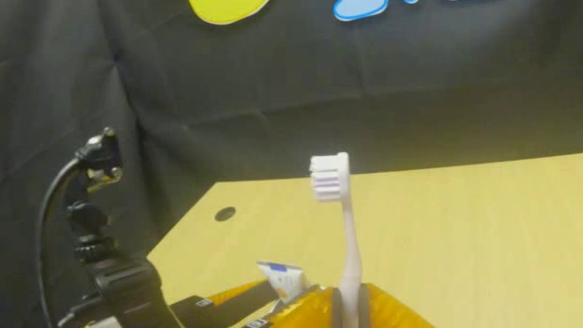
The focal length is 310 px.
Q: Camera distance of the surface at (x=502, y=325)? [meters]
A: Maybe 0.230 meters.
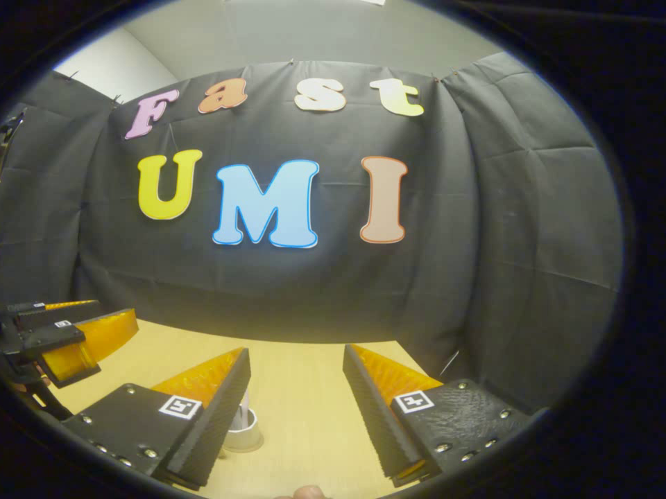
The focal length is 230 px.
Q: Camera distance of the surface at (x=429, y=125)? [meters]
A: Maybe 0.688 meters.
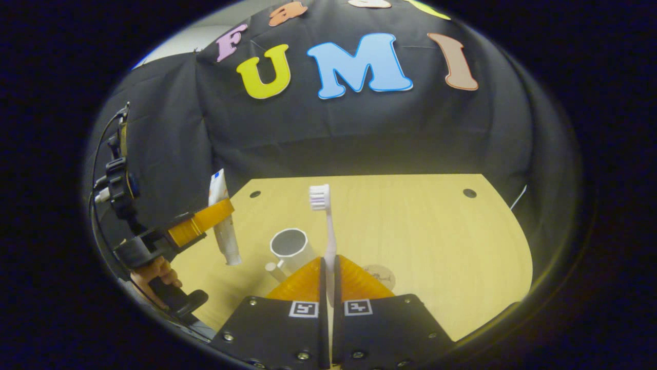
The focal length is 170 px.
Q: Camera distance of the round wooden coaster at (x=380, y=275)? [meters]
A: Maybe 0.268 meters.
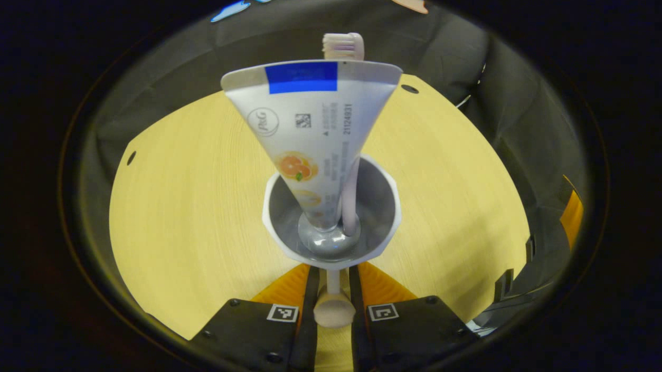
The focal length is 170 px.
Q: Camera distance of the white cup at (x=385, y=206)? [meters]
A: Maybe 0.106 meters.
